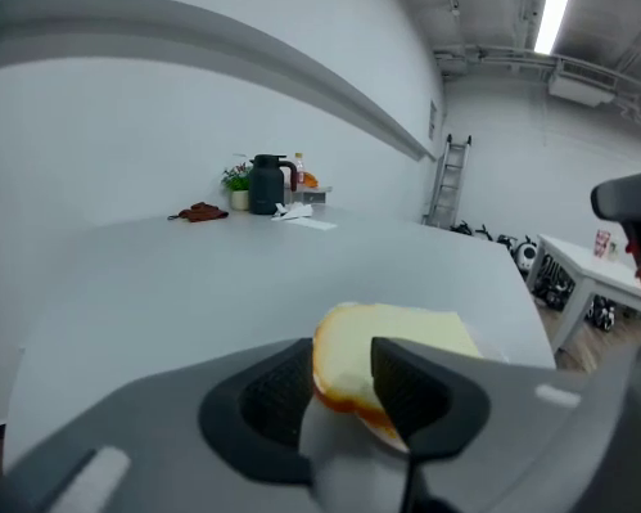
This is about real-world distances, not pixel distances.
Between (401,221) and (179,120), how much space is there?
0.950 metres

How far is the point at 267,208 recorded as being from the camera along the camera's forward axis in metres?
0.687

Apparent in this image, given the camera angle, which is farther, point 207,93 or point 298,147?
point 298,147

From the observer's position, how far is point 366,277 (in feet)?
0.992

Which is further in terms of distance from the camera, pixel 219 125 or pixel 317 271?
pixel 219 125

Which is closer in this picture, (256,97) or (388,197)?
(256,97)

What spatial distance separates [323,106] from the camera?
96.9cm

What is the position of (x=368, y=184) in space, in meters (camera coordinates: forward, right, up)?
(1.553, 0.403, 0.616)

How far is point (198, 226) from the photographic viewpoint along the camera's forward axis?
0.508 meters

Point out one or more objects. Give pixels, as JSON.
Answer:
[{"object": "bread", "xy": [350, 349]}]

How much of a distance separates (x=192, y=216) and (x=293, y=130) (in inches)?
26.82

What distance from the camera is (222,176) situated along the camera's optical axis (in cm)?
73.5

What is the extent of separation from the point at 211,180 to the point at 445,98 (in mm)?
3689

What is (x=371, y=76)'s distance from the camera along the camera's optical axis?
960 mm

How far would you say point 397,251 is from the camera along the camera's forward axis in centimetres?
41.8

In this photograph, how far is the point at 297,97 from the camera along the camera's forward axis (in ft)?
2.742

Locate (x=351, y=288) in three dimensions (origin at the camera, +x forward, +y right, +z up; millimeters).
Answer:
(270, 43, -46)

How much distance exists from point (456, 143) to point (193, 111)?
3432mm
